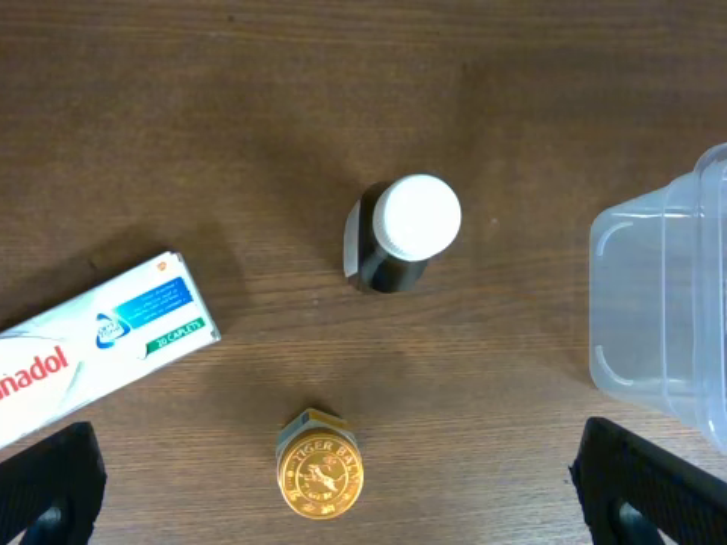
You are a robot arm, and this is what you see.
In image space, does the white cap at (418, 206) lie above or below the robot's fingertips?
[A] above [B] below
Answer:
[A] above
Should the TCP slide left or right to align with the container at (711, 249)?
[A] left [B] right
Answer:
[B] right
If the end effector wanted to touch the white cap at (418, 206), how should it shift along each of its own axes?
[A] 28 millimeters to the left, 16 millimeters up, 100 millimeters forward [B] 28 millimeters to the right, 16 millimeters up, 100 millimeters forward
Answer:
[B] 28 millimeters to the right, 16 millimeters up, 100 millimeters forward
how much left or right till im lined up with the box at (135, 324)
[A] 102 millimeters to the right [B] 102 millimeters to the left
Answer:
[B] 102 millimeters to the left
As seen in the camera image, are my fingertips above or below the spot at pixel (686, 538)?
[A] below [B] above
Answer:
[B] above
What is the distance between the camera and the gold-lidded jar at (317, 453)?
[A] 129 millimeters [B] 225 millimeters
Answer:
[B] 225 millimeters
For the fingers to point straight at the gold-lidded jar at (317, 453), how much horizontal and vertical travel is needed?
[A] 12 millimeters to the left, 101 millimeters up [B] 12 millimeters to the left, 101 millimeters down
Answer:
[B] 12 millimeters to the left, 101 millimeters down
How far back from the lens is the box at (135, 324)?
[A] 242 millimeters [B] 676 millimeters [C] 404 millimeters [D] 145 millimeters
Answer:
[A] 242 millimeters
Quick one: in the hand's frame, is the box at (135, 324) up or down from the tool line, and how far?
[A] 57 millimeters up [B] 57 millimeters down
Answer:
[B] 57 millimeters down
